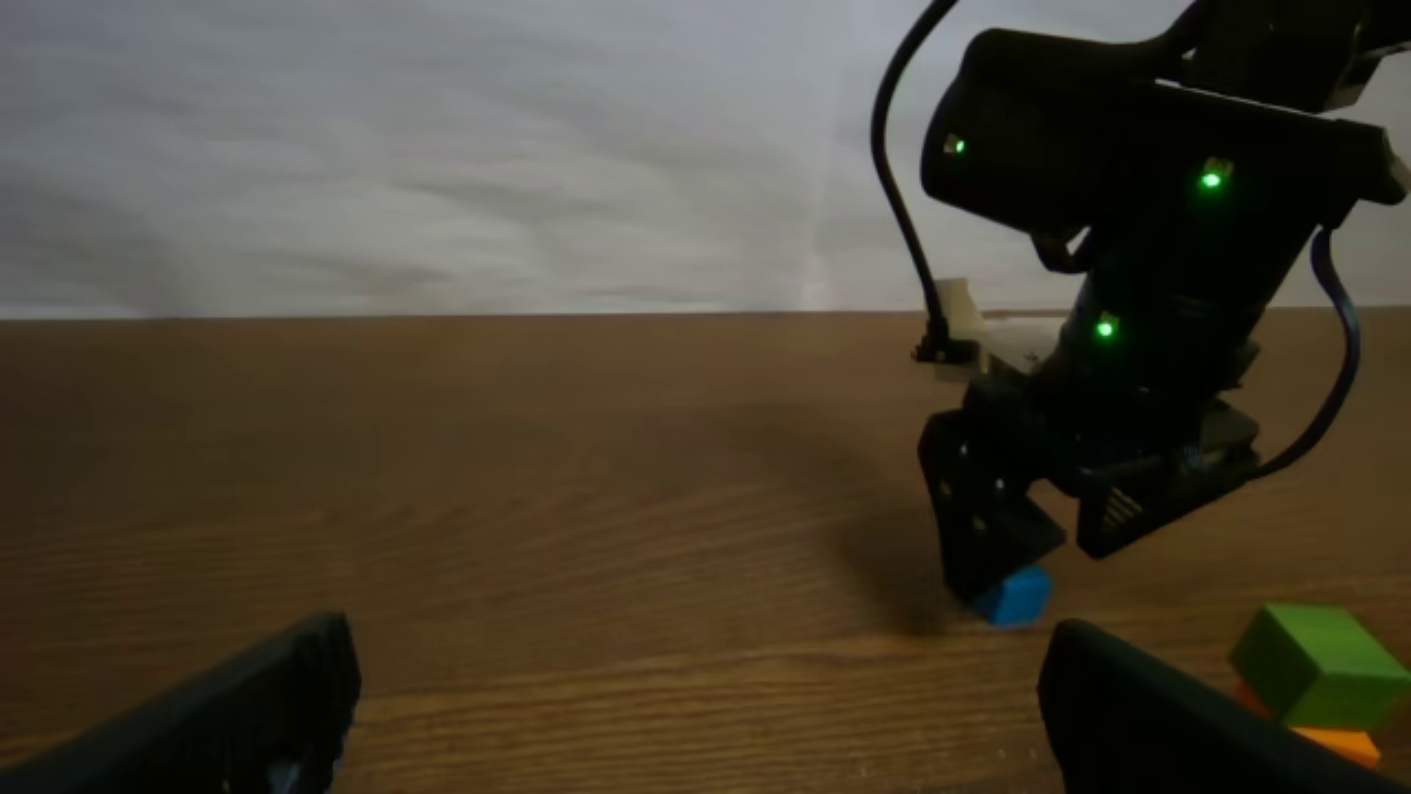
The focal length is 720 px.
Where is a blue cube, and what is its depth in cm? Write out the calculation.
Location: (1015, 594)
Edge pixels: (991, 623), (1048, 577)
Size in the image = sqrt((1048 - 991)^2 + (623 - 577)^2) = 73 px
Real size: about 3.5 cm
Distance = focal length * real size / size in the image = 720 * 3.5 / 73 = 34.5 cm
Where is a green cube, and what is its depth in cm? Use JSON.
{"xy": [1321, 658], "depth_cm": 22.2}
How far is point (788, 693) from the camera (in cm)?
30.6
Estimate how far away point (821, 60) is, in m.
0.566
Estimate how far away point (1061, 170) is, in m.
0.235
